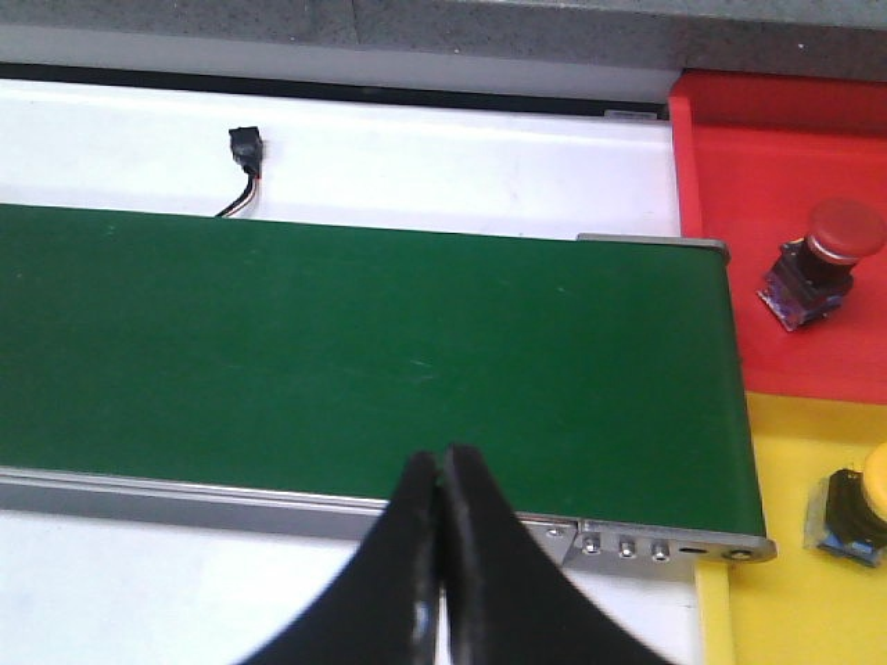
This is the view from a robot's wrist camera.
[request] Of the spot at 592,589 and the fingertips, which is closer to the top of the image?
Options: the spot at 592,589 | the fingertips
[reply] the fingertips
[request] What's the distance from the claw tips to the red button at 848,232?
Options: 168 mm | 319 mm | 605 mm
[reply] 319 mm
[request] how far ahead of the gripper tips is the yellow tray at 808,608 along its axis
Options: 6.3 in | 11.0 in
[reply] 6.3 in
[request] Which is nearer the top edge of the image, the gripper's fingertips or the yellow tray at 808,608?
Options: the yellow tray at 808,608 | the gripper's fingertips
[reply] the gripper's fingertips
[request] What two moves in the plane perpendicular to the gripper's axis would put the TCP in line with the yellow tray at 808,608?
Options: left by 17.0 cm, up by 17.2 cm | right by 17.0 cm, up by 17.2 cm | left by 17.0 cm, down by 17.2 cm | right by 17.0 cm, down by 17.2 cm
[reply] right by 17.0 cm, down by 17.2 cm
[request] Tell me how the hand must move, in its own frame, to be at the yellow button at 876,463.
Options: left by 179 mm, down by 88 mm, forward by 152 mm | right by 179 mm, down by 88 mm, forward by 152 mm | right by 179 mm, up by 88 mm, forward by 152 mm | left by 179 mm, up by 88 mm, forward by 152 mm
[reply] right by 179 mm, down by 88 mm, forward by 152 mm
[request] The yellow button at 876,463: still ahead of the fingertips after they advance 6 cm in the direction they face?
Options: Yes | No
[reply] Yes
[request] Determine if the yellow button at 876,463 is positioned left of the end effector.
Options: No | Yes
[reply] No
